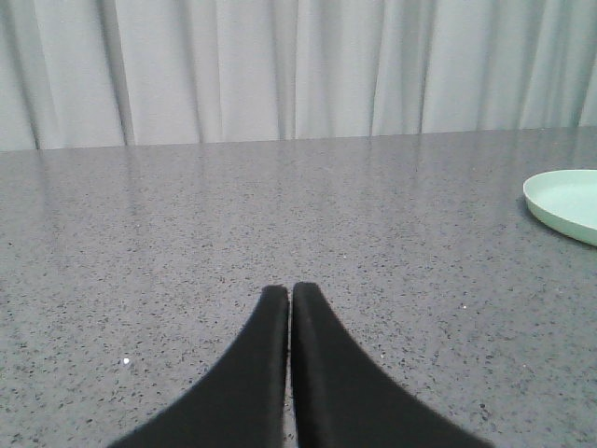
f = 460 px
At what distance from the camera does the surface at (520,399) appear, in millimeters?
243 millimeters.

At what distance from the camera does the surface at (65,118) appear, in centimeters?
70 centimeters.

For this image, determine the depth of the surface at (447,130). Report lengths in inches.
31 inches.

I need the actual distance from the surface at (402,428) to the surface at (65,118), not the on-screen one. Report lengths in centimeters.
74 centimeters.

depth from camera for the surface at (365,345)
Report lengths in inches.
11 inches.

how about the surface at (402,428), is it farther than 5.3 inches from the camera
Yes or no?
No.

